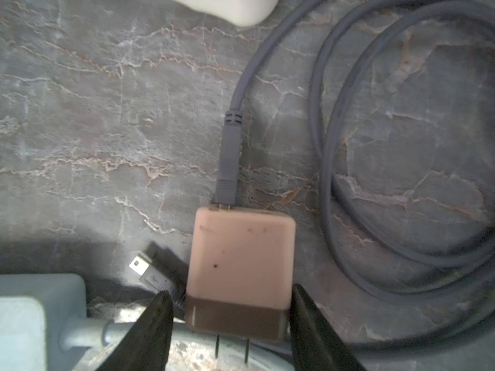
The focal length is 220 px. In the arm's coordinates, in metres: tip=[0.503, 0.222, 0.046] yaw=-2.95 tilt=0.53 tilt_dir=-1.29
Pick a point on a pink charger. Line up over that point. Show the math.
Pink charger: at (241, 266)
Spot straight below the gripper: (228, 308)
Error right in the picture ≈ 0.006 m
Error up in the picture ≈ 0.018 m
Picture right, in the arm's axes = (cos(yaw), sin(yaw)) = (cos(-2.95), sin(-2.95)) = (-0.982, -0.190)
Picture up, in the arm's axes = (-sin(yaw), cos(yaw)) = (0.190, -0.982)
Move = error right · picture right + error up · picture up = 0.006 · (-0.982, -0.190) + 0.018 · (0.190, -0.982) = (-0.002, -0.019) m
New position = tip + move = (0.503, 0.222) + (-0.002, -0.019) = (0.501, 0.203) m
Length of the move = √((-0.002)² + (-0.019)²) = 0.019 m
Lined up before moving (within 0.02 m)? 0.019 < 0.02, so yes
